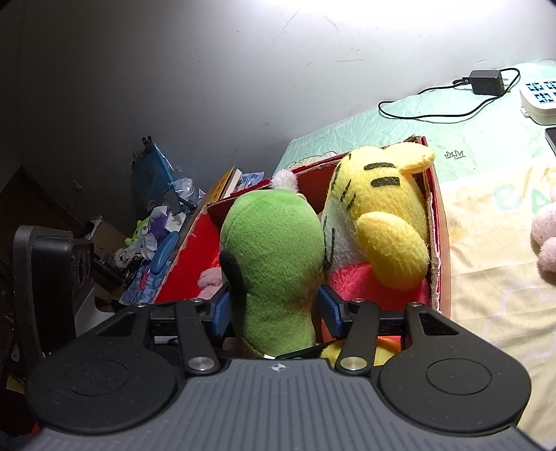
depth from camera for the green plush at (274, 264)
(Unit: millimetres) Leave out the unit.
135
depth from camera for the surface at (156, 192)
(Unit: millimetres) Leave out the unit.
893
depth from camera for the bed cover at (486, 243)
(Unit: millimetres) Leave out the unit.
205
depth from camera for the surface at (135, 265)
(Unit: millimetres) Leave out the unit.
882
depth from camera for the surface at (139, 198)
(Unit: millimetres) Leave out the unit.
1170
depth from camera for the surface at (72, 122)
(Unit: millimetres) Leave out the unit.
856
